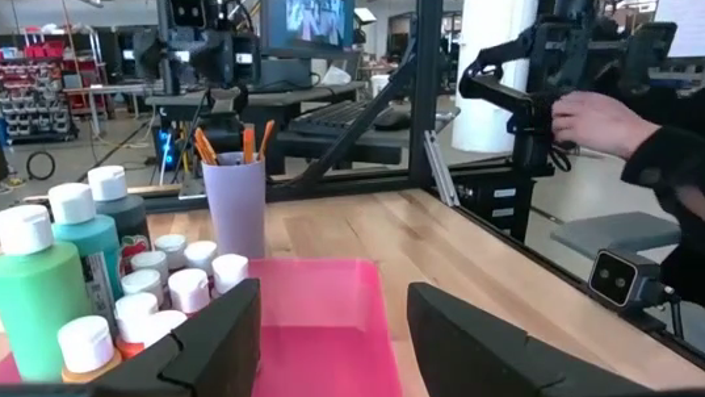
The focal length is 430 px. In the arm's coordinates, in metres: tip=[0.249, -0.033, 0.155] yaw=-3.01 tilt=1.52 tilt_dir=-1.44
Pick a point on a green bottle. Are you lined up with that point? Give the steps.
Green bottle: at (37, 299)
Going straight down, the gripper lands: below the picture
Gap right in the picture ~ -0.153 m
Gap up in the picture ~ 0.100 m
Picture right, in the arm's axes = (cos(yaw), sin(yaw)) = (cos(-3.01), sin(-3.01)) = (-0.991, -0.131)
Picture up, in the arm's axes = (-sin(yaw), cos(yaw)) = (0.131, -0.991)
Move = gap right * picture right + gap up * picture up = -0.153 * (-0.991, -0.131) + 0.100 * (0.131, -0.991) = (0.165, -0.079) m
New position = tip + move = (0.249, -0.033) + (0.165, -0.079) = (0.414, -0.112) m
Distance to move = sqrt(0.165**2 + (-0.079)**2) = 0.183 m
Lined up (within 0.02 m)? 0.183 >= 0.02, so no
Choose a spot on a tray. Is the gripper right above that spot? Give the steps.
Tray: at (327, 358)
Going straight down, the gripper lands: below the picture
Gap right in the picture ~ 0.007 m
Gap up in the picture ~ 0.164 m
Picture right, in the arm's axes = (cos(yaw), sin(yaw)) = (cos(-3.01), sin(-3.01)) = (-0.991, -0.131)
Picture up, in the arm's axes = (-sin(yaw), cos(yaw)) = (0.131, -0.991)
Move = gap right * picture right + gap up * picture up = 0.007 * (-0.991, -0.131) + 0.164 * (0.131, -0.991) = (0.015, -0.163) m
New position = tip + move = (0.249, -0.033) + (0.015, -0.163) = (0.264, -0.196) m
Distance to move = sqrt(0.015**2 + (-0.163)**2) = 0.164 m
Lined up (within 0.02 m)? 0.164 >= 0.02, so no
